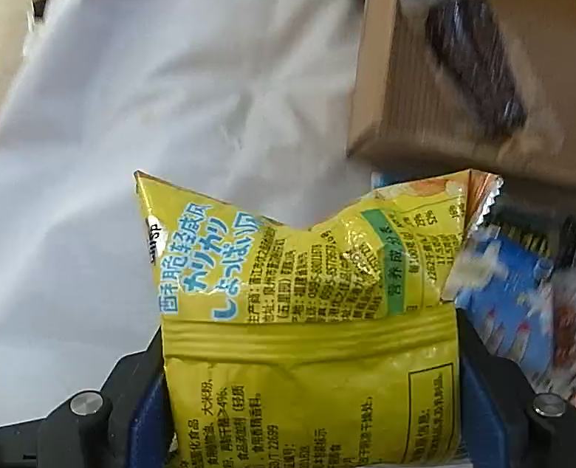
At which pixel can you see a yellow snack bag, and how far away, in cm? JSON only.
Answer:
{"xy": [306, 316], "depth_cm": 8.6}

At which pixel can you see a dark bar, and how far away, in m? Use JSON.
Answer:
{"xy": [473, 57], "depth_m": 0.240}

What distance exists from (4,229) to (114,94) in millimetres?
105

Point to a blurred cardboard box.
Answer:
(374,20)

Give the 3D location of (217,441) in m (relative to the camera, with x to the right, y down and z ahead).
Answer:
(-0.014, 0.041, 0.082)

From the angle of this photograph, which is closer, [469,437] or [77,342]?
[469,437]

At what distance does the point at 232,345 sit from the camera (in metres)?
0.083

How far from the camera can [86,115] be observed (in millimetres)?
252

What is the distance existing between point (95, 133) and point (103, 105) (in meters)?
0.019

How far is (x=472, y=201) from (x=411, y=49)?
0.577 feet

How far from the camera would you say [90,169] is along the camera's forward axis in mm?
238

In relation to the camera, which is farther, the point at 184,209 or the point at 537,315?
the point at 537,315

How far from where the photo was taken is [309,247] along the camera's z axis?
0.306ft

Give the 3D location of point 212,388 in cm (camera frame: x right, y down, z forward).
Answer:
(-1.4, 2.9, 8.2)

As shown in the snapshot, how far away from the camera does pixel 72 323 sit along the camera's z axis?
20.2cm

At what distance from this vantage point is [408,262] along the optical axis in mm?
93

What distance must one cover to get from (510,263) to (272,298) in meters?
0.129

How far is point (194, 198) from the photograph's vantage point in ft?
0.340

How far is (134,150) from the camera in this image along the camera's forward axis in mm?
236

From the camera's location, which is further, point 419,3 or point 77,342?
point 419,3
